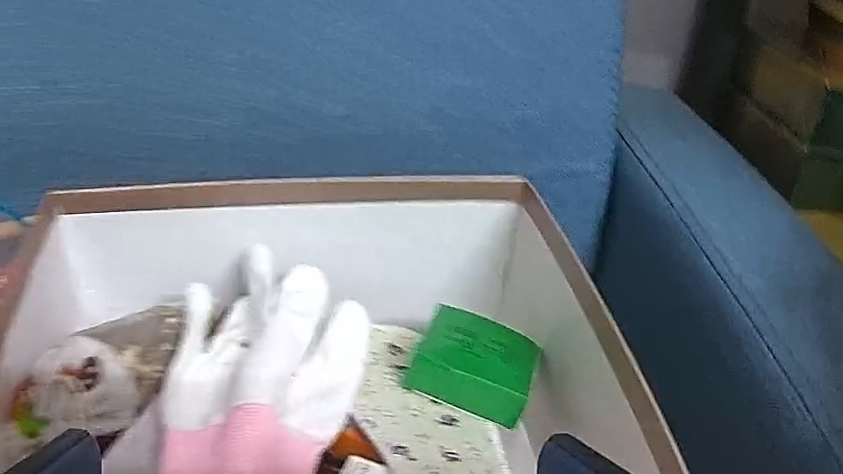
Input: If the flowered cloth strip and the pink cuff were swept rightward together in the camera's view, which of the flowered cloth strip or the pink cuff would be at the back, liable to be bumped from behind?
Output: the pink cuff
Input: Suppose the flowered cloth strip stays put and the pink cuff is blown toward it. Would the pink cuff drift to the right in the photo?
Output: yes
